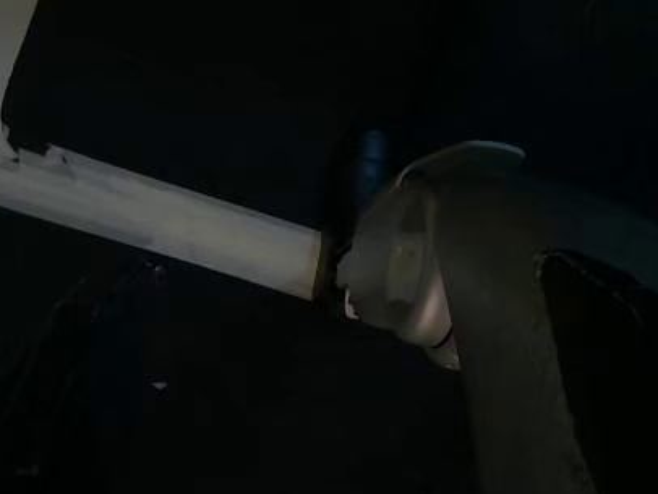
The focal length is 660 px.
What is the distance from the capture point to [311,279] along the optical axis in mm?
673

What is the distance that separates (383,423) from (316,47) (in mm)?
395

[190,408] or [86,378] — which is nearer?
[86,378]

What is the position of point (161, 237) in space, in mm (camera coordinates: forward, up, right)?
(643, 10, -162)

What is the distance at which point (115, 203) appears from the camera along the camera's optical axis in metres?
0.630

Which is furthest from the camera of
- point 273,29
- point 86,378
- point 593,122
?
point 593,122

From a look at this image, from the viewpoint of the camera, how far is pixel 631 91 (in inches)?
26.69

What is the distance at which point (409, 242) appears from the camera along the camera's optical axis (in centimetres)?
31.2

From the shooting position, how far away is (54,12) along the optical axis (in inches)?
23.04

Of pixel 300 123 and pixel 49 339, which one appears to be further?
pixel 300 123

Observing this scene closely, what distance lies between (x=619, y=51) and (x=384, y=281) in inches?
18.42

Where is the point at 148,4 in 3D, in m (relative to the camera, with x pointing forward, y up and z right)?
(0.593, 0.226, -0.167)

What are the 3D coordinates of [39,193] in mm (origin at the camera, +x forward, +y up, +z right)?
(620, 51, -274)

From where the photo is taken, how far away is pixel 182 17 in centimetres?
60.0

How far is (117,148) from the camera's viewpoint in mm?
619

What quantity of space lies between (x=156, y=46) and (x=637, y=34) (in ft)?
1.573

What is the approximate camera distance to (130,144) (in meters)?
0.619

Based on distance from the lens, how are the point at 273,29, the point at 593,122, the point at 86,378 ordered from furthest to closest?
the point at 593,122, the point at 273,29, the point at 86,378

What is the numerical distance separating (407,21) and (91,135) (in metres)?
0.321

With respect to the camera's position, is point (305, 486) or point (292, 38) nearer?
point (292, 38)

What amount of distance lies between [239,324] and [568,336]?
586mm

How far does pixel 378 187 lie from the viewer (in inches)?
25.14

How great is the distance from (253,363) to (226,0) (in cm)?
35.9
